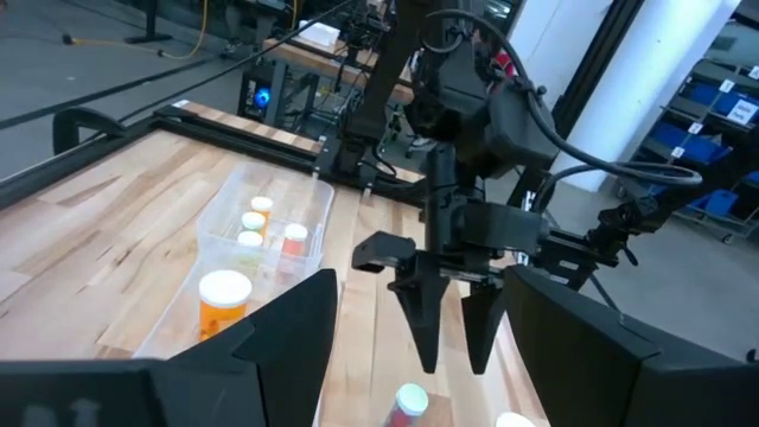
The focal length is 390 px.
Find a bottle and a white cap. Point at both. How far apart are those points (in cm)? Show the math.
Bottle: at (409, 407), depth ≈ 32.8 cm
White cap: at (225, 284), depth ≈ 35.7 cm
Offset in the image plane ≈ 19.7 cm
Depth offset = 35.7 - 32.8 = 2.9 cm
Straight-line distance = √(offset in the image plane² + depth offset²) = √(19.7² + 2.9²) = 19.9 cm
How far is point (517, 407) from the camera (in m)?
0.445
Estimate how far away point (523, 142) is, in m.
0.297
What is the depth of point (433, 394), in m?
0.422
